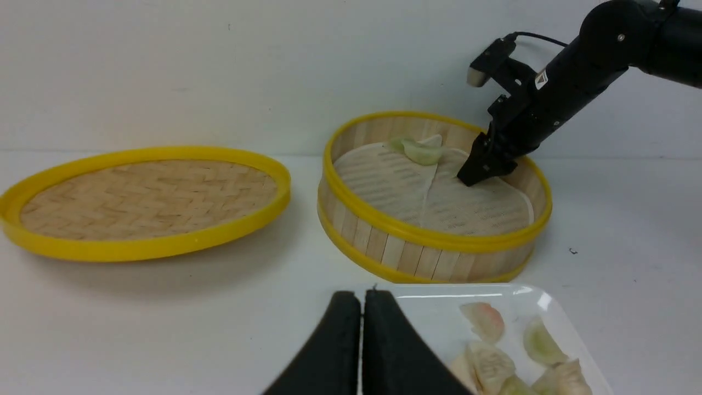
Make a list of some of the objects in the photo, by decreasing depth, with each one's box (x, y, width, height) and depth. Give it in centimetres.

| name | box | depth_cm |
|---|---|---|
| yellow-rimmed woven tray | [0, 147, 290, 115] | 52.4 |
| round bamboo basket | [318, 112, 234, 171] | 48.9 |
| white tray | [379, 284, 234, 111] | 48.0 |

